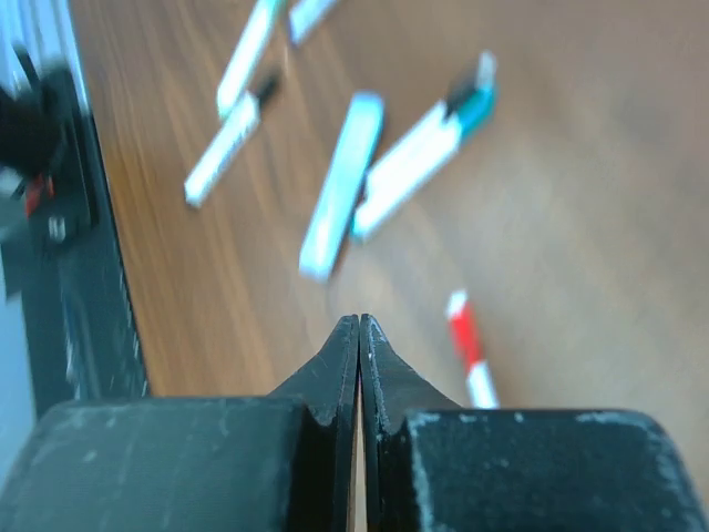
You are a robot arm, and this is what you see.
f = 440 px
(1) Distance between pixel 82,132 and pixel 537,84 please
[mm]
Solution: 388 mm
(2) Which of these two is further from the camera: pixel 223,385, pixel 567,171?
Solution: pixel 223,385
(3) What's the depth to pixel 597,321? [mm]
Solution: 228 mm
(4) Please give distance of pixel 321,173 from pixel 223,385. [mm]
Solution: 162 mm
(5) Report the depth value at pixel 286,274. [mm]
Solution: 299 mm
